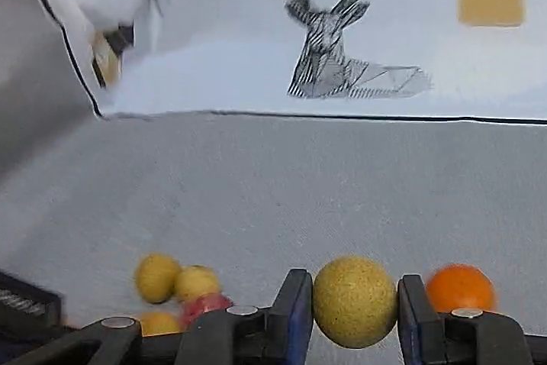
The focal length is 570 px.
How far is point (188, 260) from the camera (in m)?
0.343
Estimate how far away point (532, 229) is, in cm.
34.0
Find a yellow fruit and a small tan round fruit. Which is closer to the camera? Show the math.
Yellow fruit: pixel (355, 293), depth ≈ 13.0 cm
Small tan round fruit: pixel (194, 282), depth ≈ 30.2 cm
Depths: 13.0 < 30.2
Closer: yellow fruit
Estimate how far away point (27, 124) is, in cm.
40.8
